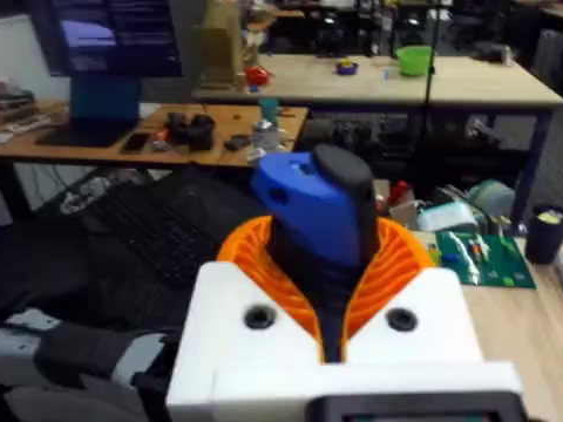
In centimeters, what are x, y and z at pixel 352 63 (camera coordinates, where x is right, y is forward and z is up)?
(42.6, 253.7, 88.5)

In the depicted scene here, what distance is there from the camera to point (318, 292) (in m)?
0.17

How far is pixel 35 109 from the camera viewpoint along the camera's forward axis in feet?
7.16

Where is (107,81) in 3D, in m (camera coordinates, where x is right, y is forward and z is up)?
(-0.765, 1.959, 0.574)

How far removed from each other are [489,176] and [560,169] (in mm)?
1131

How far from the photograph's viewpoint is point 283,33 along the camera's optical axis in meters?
4.84

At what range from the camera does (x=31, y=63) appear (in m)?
2.58

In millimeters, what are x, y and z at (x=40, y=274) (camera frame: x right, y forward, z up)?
(-890, 1676, -237)

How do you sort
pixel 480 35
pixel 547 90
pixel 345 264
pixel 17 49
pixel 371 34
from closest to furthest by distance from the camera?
1. pixel 345 264
2. pixel 547 90
3. pixel 17 49
4. pixel 371 34
5. pixel 480 35

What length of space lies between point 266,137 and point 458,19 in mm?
5075

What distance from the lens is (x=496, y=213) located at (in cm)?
106.8

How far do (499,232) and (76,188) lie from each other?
2.95m

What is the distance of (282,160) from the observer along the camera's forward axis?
165mm

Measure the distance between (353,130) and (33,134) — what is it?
196.3cm

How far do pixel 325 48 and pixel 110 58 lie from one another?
147.9 centimetres

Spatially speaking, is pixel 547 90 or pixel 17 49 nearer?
pixel 547 90

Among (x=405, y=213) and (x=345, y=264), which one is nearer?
(x=345, y=264)

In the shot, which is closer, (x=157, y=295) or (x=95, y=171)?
(x=157, y=295)

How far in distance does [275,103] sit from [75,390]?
4.799ft

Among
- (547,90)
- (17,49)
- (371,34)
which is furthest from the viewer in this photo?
(371,34)

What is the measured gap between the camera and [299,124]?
181.1cm

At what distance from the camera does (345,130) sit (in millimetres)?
3062

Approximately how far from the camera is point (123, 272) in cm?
239.2
